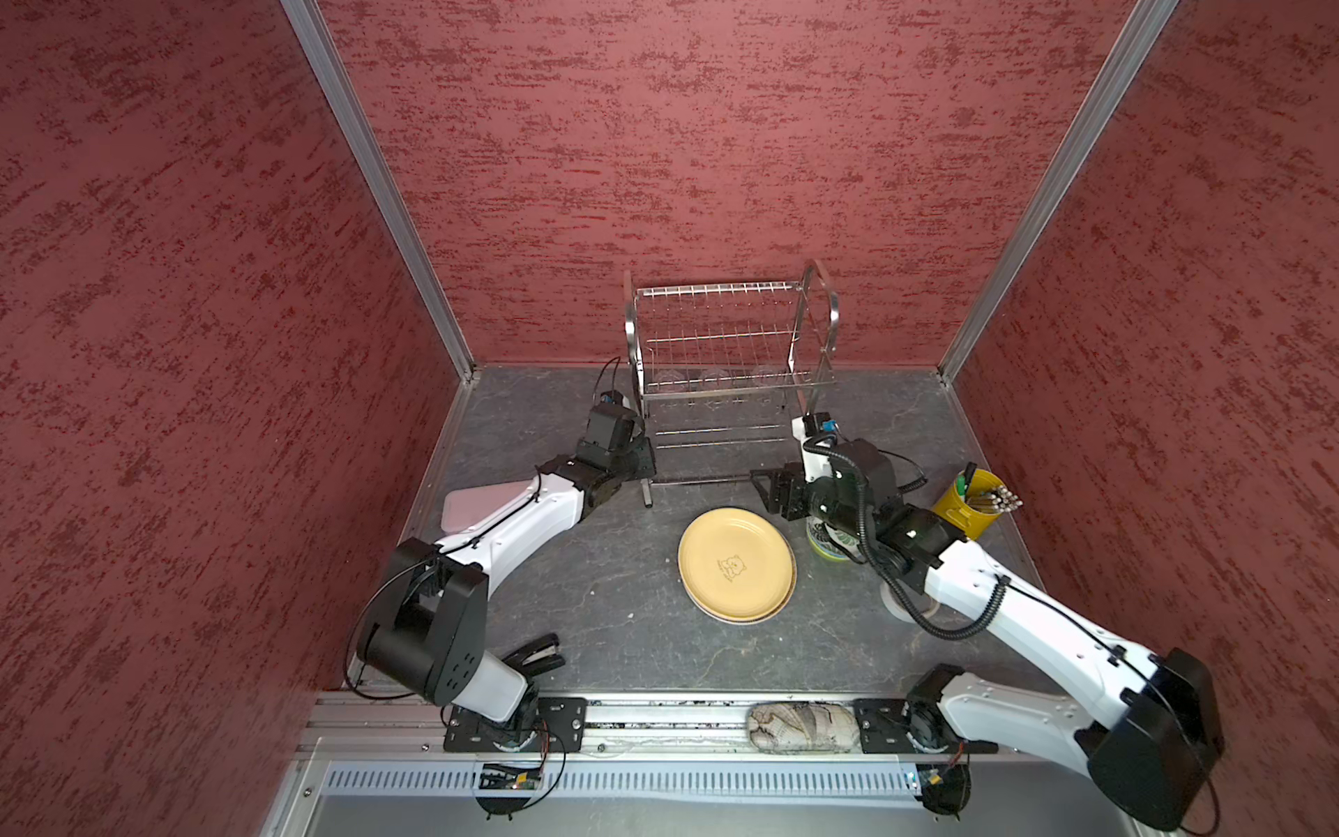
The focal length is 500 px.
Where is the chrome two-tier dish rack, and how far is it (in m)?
(720, 399), 1.044 m
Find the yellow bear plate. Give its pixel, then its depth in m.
(735, 566), 0.886 m
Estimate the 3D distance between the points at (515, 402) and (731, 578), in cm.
63.7
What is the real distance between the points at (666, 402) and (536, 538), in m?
0.52
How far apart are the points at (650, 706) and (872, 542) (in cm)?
45.7
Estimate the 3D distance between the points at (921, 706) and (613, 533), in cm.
55.9
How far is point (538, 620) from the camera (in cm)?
85.8
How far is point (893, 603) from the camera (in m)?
0.85
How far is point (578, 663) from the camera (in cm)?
81.5
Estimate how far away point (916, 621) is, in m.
0.52
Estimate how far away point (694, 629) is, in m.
0.85
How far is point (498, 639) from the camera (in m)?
0.84
